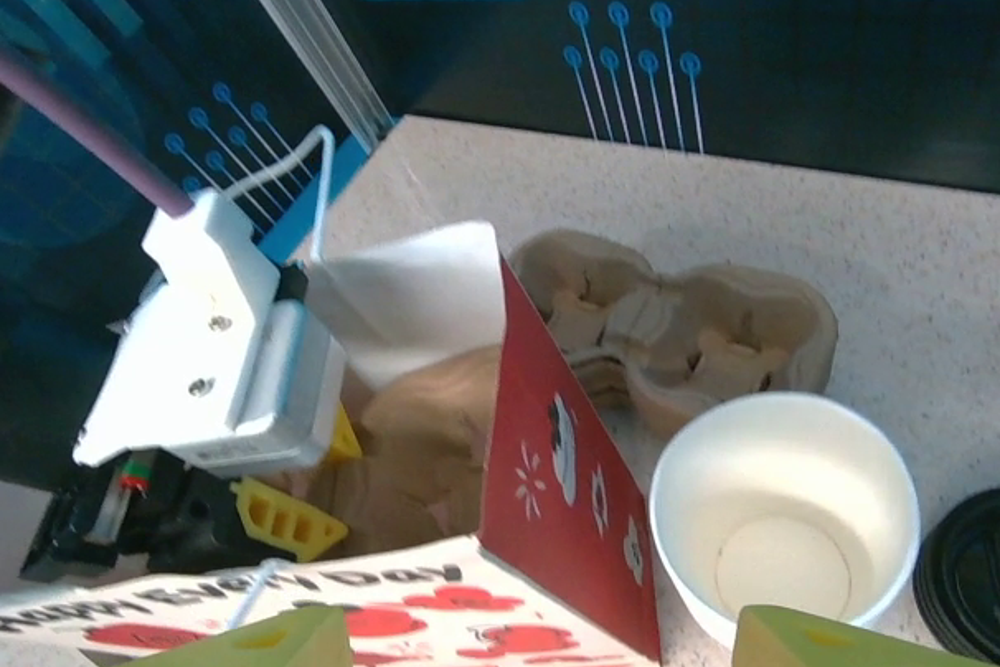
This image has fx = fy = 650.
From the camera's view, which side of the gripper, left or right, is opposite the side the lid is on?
left
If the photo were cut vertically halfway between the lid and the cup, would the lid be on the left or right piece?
right
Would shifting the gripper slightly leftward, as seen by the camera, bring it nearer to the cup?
no
